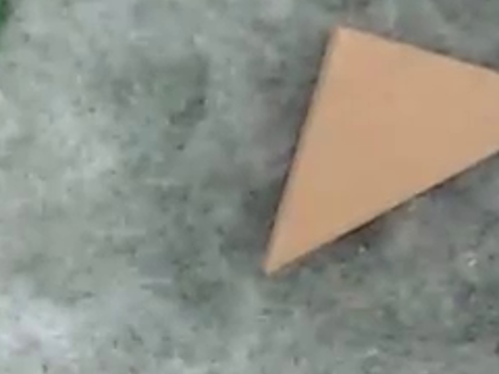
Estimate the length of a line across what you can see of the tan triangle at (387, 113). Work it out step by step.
Actual span: about 2.5 cm
Edges: (341, 28), (428, 189)
Span in pixels = sqrt((428 - 341)^2 + (189 - 28)^2) = 183 px
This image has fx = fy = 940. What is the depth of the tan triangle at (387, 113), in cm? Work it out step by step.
Distance = focal length * actual span / span in pixels = 940 * 2.5 / 183 = 12.8 cm
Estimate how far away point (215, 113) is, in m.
0.137
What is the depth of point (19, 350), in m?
0.146
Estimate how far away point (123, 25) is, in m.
0.135
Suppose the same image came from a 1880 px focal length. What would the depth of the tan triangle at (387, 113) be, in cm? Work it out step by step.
Distance = focal length * actual span / span in pixels = 1880 * 2.5 / 183 = 25.7 cm
